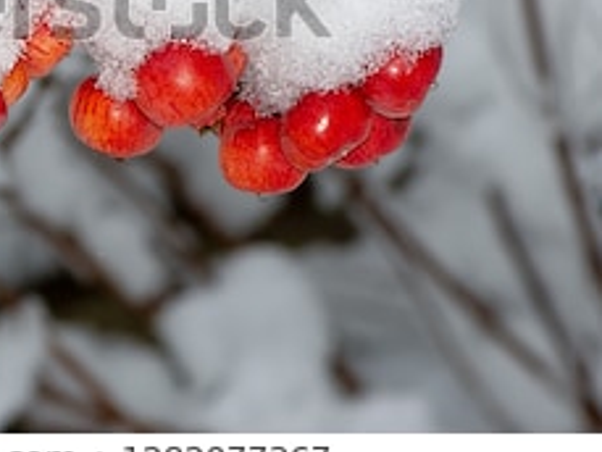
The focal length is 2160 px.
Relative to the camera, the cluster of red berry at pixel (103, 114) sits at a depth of 267 millimeters.
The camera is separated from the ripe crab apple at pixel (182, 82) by 251 millimeters.
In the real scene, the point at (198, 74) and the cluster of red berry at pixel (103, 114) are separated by 19 millimeters, point to point.
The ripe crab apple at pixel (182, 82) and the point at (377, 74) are 24 millimeters apart.
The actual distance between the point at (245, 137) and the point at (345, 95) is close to 17 millimeters.
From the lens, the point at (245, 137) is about 271 millimeters away.
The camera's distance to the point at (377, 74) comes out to 257 millimeters.
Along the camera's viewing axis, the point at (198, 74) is 251 millimeters out.
